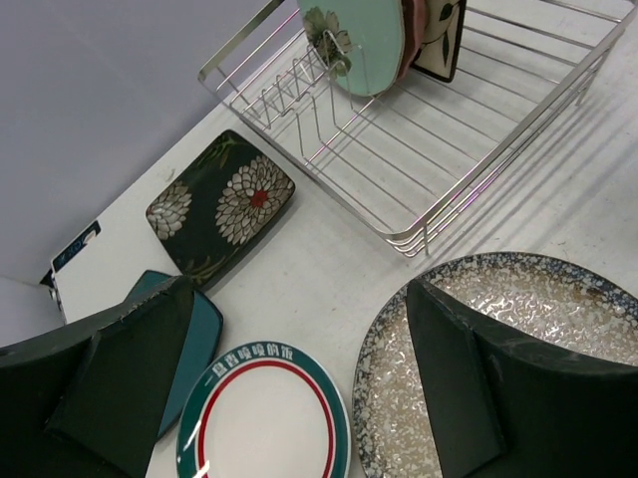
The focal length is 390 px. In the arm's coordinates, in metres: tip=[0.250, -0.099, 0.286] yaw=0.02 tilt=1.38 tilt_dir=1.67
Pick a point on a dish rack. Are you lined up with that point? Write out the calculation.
Dish rack: pixel (406, 154)
Where the gripper would land if lowered straight down: (414, 382)
Offset right in the image ≈ 0.022 m (as if seen from straight overhead; perspective puts the point's pixel left of the landing spot)
Offset up in the image ≈ 0.270 m
Image right, in the arm's axes = (cos(yaw), sin(yaw)) = (cos(0.02), sin(0.02)) = (1.000, 0.020)
Image up, in the arm's axes = (-sin(yaw), cos(yaw)) = (-0.020, 1.000)
Move = offset right · image right + offset up · image up = 0.022 · (1.000, 0.020) + 0.270 · (-0.020, 1.000) = (0.017, 0.270) m
Target = tip + move = (0.250, -0.099) + (0.017, 0.270) = (0.267, 0.171) m
Length of the move = √(0.017² + 0.270²) = 0.271 m
Lined up (within 0.02 m)? 0.271 ≥ 0.02, so no
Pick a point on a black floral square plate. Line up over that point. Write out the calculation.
Black floral square plate: pixel (213, 211)
Where the gripper would land if lowered straight down: (414, 382)
Offset right in the image ≈ -0.256 m
Offset up in the image ≈ 0.247 m
Image right, in the arm's axes = (cos(yaw), sin(yaw)) = (cos(0.02), sin(0.02)) = (1.000, 0.020)
Image up, in the arm's axes = (-sin(yaw), cos(yaw)) = (-0.020, 1.000)
Move = offset right · image right + offset up · image up = -0.256 · (1.000, 0.020) + 0.247 · (-0.020, 1.000) = (-0.261, 0.242) m
Target = tip + move = (0.250, -0.099) + (-0.261, 0.242) = (-0.011, 0.143) m
Length of the move = √((-0.261)² + 0.242²) = 0.356 m
Already lined up (within 0.02 m)? 0.356 ≥ 0.02, so no
